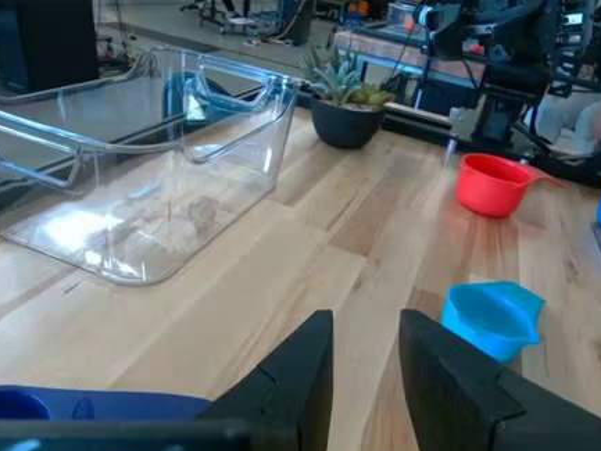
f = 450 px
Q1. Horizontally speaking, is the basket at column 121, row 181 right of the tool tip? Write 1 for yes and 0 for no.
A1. 0

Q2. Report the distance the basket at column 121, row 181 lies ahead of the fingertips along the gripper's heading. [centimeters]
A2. Something like 16.5 centimeters.

